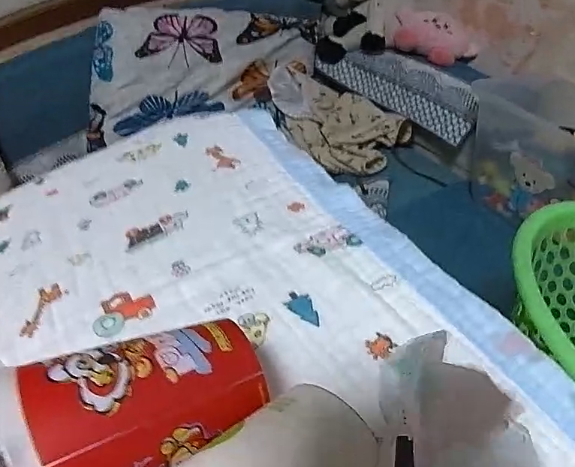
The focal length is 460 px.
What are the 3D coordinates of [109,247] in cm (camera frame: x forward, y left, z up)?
(35.4, 14.4, -0.5)

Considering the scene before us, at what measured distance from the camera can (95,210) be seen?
0.40m

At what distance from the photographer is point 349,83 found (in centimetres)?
121.3

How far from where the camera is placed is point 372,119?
1082mm

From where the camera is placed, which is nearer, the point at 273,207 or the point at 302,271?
the point at 302,271

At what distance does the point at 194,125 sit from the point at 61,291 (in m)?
0.27

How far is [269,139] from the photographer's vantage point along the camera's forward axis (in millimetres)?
481

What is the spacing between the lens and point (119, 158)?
1.570 feet

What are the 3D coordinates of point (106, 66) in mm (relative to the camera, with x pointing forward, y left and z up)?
(1018, 453, 417)

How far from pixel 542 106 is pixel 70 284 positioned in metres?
1.03

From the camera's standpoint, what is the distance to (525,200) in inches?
31.07

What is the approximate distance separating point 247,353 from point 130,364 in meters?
0.05

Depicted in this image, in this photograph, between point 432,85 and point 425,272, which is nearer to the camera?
point 425,272

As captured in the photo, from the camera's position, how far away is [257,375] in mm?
193

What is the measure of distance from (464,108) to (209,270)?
81.2 cm

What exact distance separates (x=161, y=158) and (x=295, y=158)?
0.14m

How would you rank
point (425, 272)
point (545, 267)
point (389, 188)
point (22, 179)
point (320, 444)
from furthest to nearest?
point (22, 179)
point (389, 188)
point (545, 267)
point (425, 272)
point (320, 444)

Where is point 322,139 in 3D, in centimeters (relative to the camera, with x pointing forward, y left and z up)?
(106.3, -7.3, 21.9)

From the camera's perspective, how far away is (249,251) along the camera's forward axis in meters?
0.33

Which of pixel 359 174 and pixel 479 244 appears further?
pixel 359 174

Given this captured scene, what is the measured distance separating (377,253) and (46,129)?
103.3 cm

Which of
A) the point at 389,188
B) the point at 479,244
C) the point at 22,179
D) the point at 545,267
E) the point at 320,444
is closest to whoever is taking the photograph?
the point at 320,444

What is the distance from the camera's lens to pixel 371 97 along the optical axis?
116.3cm
